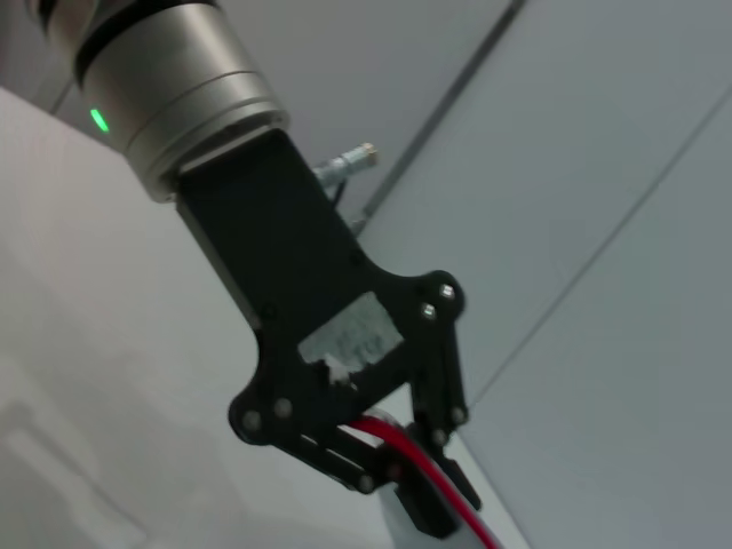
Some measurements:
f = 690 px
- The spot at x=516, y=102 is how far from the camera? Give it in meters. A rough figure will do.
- 0.61 m
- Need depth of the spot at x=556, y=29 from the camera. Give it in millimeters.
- 598 mm
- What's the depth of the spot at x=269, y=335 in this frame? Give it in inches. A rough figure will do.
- 7 in
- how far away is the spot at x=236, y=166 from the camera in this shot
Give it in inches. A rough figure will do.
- 8 in
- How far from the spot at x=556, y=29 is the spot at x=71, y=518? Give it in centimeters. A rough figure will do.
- 54 cm
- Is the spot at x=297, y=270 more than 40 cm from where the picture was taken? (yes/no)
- No
